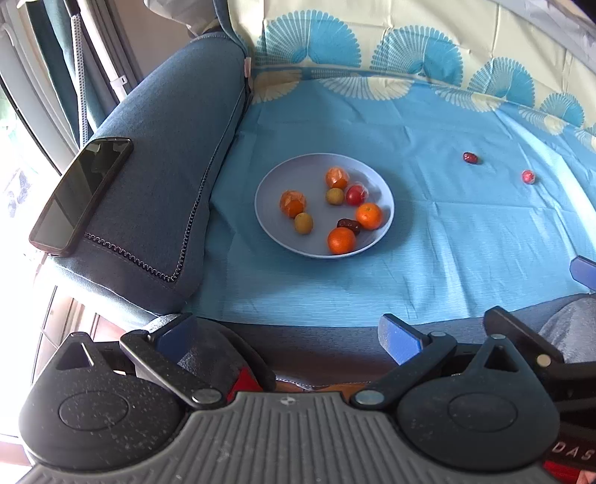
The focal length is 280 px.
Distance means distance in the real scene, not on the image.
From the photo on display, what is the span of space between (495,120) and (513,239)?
0.41 metres

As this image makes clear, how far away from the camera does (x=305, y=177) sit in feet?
1.41

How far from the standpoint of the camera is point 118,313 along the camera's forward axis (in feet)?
0.98

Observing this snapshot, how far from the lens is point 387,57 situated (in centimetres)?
55.2

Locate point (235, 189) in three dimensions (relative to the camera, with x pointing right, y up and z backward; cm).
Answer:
(-8.9, 9.6, -43.7)

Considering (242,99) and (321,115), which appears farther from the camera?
(242,99)

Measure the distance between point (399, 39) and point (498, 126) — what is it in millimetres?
338

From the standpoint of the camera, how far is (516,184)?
412 mm

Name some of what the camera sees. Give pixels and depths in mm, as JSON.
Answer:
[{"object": "phone", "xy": [80, 190], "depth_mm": 235}, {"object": "blue cloth", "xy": [428, 261], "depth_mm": 348}, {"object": "pale plate", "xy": [268, 209], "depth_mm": 390}, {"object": "padded armrest", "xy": [164, 179], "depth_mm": 313}]

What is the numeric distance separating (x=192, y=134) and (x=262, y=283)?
249 mm

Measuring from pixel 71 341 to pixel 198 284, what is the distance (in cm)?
26.1

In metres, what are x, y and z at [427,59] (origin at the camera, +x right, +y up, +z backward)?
(0.361, 0.499, -0.538)

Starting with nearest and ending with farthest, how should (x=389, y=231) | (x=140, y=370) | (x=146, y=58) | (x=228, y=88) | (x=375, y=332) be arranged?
(x=140, y=370) → (x=375, y=332) → (x=389, y=231) → (x=228, y=88) → (x=146, y=58)

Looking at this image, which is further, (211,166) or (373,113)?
(373,113)

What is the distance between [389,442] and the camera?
1.73 inches

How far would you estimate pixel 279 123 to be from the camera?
0.54 meters

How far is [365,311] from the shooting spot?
0.32 metres

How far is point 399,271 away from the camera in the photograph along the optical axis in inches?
13.58
